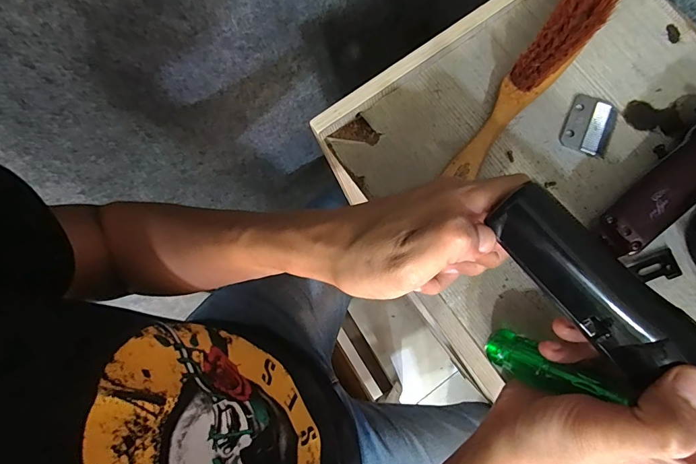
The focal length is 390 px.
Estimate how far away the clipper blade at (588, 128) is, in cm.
31.0
